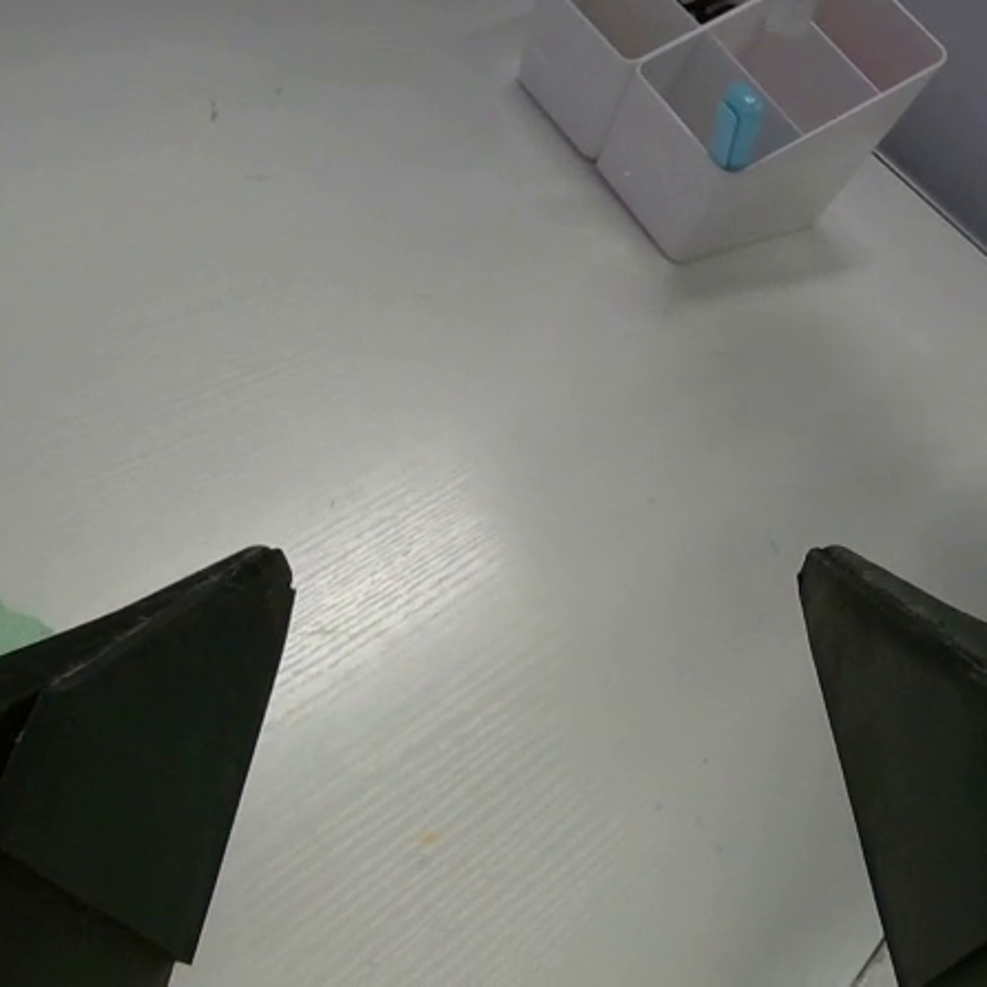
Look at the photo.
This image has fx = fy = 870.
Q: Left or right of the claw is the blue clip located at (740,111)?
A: Hmm, right.
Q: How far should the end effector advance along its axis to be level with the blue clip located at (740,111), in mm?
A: Approximately 331mm.
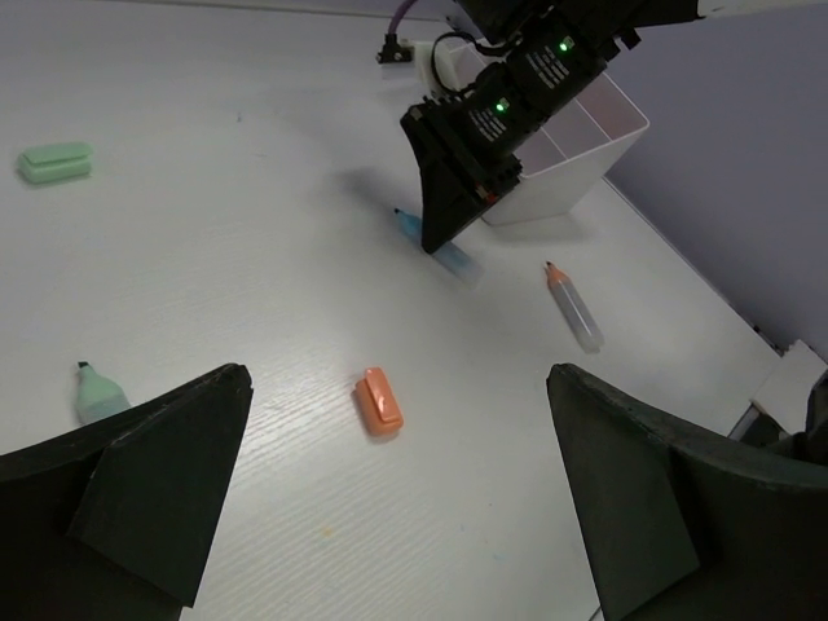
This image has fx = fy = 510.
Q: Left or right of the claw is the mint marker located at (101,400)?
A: Hmm, left.
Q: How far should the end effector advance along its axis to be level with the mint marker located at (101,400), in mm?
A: Approximately 59mm.
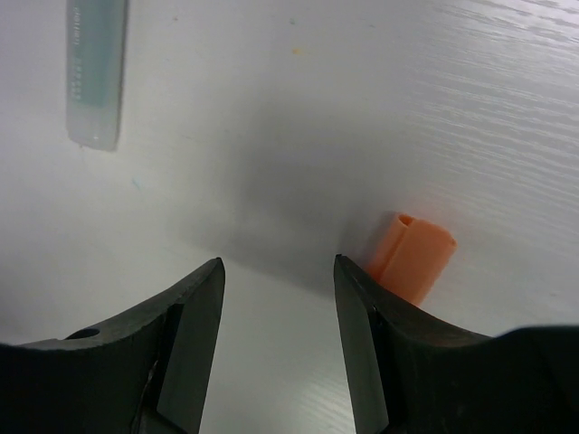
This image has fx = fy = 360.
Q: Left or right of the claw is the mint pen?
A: Hmm, left.
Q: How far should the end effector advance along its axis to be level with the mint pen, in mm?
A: Approximately 75mm.
